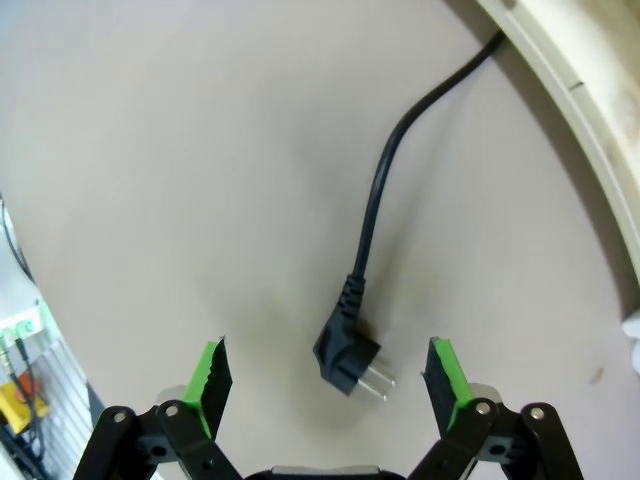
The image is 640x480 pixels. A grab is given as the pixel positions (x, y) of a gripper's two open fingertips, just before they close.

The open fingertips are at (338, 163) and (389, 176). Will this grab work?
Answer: No

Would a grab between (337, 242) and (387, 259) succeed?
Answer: Yes

